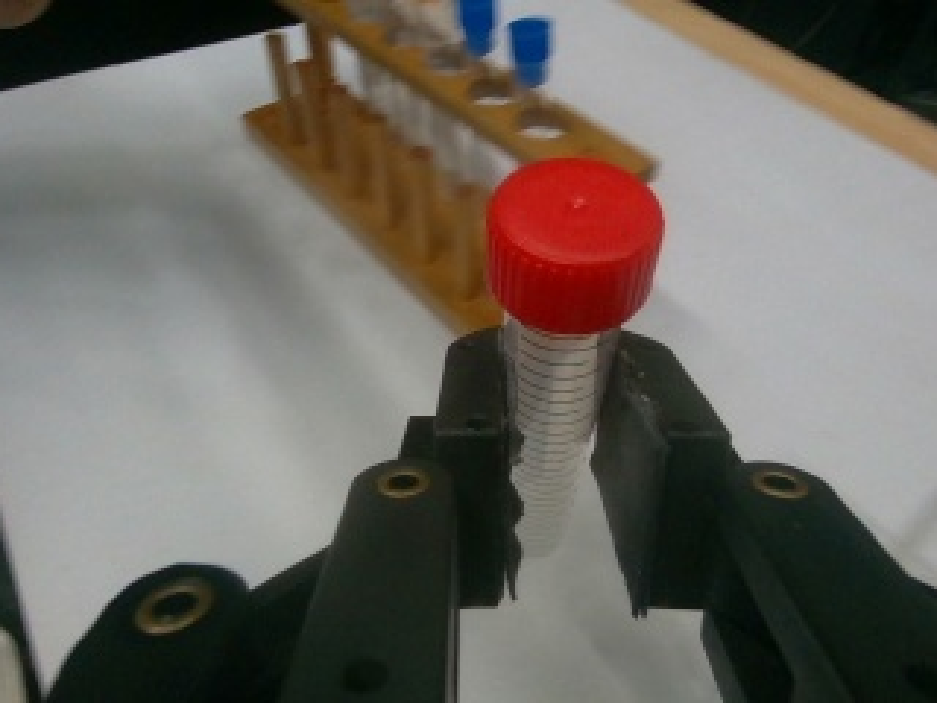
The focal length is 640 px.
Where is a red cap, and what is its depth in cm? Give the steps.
Position in the image: (575, 221)
Endpoints: (573, 159), (573, 332)
Size in the image = 332 - 159 = 173 px
Actual size ≈ 1.7 cm
Depth = focal length · actual size / size in the image = 640 · 1.7 / 173 = 6.3 cm
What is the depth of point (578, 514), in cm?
23.6
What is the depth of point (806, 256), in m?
0.335
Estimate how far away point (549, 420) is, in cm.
8.6
